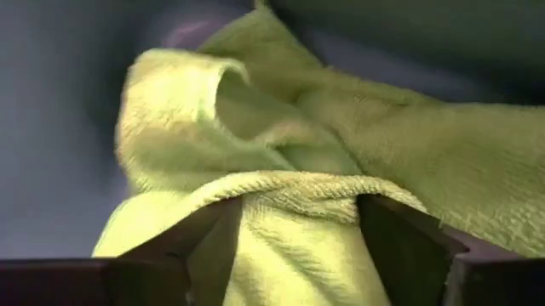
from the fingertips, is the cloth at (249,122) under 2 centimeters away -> no
